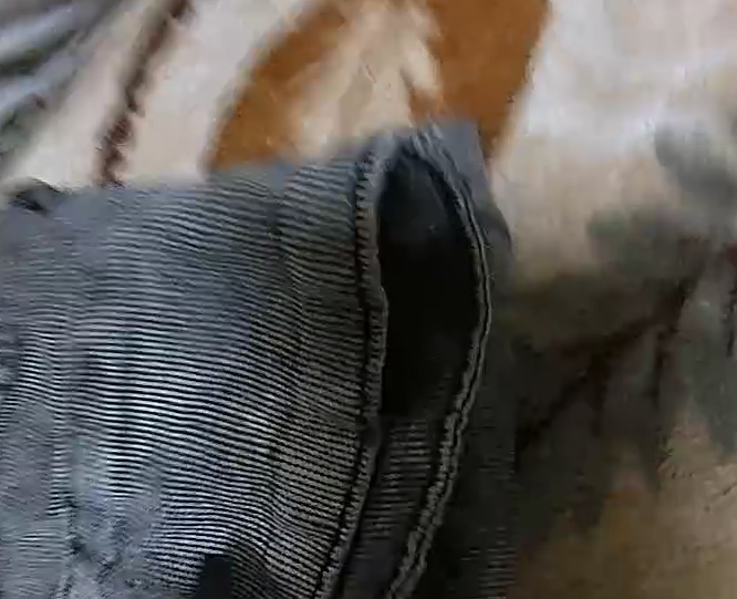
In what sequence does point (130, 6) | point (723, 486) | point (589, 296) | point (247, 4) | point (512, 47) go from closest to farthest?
point (723, 486)
point (589, 296)
point (512, 47)
point (247, 4)
point (130, 6)

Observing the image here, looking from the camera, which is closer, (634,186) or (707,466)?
(707,466)

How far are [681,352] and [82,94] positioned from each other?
0.306 m

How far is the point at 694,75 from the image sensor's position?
14.9 centimetres

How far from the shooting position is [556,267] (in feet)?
0.512

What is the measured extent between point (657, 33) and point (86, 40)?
0.293m

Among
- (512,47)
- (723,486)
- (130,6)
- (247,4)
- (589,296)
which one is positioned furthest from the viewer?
(130,6)

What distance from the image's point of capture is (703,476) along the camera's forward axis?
0.401ft

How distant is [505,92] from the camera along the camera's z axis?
18.0cm

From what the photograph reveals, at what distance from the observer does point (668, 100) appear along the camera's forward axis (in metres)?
0.152

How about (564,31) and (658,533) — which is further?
(564,31)

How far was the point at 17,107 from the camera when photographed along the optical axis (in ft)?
1.138

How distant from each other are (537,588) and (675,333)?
6.1cm

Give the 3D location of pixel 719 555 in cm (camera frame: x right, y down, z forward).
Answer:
(7.0, 4.7, 11.5)

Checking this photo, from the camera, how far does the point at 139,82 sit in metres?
0.287

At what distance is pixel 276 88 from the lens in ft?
0.759

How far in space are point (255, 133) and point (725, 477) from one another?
181 millimetres

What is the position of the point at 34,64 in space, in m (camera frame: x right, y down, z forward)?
(-0.181, -0.138, 0.335)

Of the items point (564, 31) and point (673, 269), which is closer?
point (673, 269)

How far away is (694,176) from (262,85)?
0.152 meters

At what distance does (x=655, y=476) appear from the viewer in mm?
128

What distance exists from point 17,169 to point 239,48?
0.560ft

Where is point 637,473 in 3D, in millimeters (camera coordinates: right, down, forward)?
(56, 34, 130)
